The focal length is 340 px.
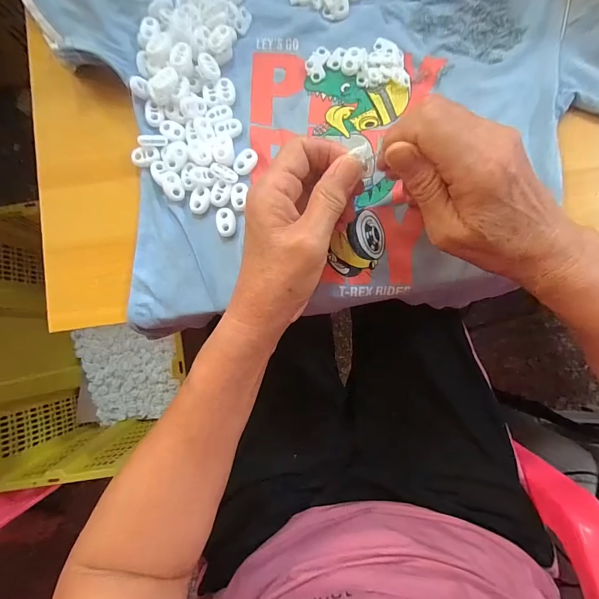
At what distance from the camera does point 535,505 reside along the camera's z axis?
355 mm

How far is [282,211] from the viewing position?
0.686ft

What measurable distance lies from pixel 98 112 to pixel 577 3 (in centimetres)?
41.2

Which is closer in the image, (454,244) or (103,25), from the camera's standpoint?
(454,244)

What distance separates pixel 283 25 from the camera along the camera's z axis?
284 millimetres

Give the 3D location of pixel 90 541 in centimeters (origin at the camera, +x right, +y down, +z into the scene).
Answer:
(-14.6, 16.9, 23.6)

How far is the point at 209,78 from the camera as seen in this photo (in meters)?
0.27

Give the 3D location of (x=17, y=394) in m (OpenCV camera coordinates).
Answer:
(-0.513, 0.173, 0.617)

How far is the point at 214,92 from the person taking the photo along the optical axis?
276 millimetres

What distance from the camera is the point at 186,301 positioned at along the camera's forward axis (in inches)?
10.66

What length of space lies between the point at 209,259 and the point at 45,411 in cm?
63.2

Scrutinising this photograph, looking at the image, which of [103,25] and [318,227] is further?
[103,25]

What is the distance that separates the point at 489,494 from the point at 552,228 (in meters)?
0.28

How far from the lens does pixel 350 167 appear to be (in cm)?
21.2

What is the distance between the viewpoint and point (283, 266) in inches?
7.97

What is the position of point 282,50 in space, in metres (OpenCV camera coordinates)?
(-0.014, -0.209, 0.284)

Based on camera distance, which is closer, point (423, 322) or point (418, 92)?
point (418, 92)

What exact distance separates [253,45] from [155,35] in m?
0.08

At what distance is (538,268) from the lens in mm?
204

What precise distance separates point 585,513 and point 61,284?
504 mm

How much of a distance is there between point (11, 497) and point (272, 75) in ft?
2.50

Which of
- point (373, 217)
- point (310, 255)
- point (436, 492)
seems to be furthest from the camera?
point (436, 492)

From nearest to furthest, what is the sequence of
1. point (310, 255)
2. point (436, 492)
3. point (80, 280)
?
point (310, 255) < point (80, 280) < point (436, 492)
